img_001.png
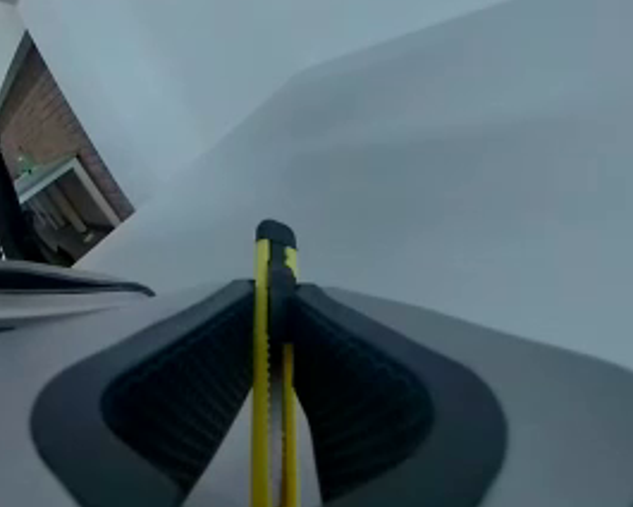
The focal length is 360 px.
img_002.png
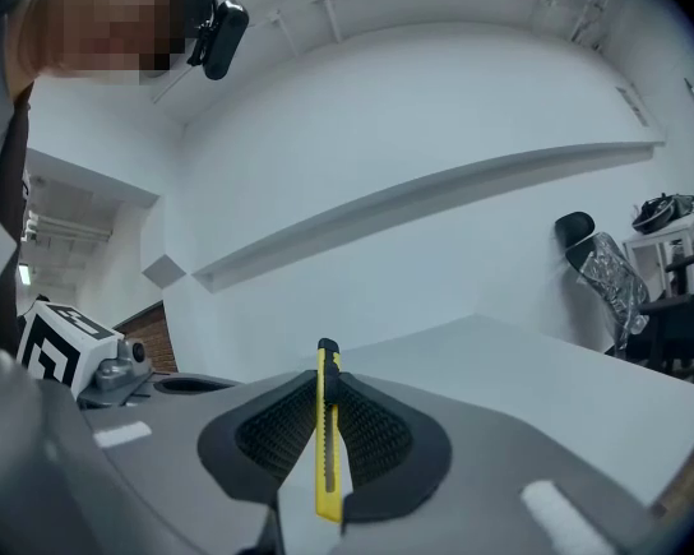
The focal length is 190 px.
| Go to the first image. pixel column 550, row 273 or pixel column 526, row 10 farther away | pixel column 526, row 10 |
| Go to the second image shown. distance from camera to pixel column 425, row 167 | 34 in |
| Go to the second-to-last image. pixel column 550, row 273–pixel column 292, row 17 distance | 30 in |
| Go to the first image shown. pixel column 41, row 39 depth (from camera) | 39 in |
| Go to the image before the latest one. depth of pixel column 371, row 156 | 13 in |
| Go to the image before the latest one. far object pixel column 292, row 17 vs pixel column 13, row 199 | pixel column 13, row 199 |
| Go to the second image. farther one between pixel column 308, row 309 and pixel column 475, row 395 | pixel column 308, row 309 |
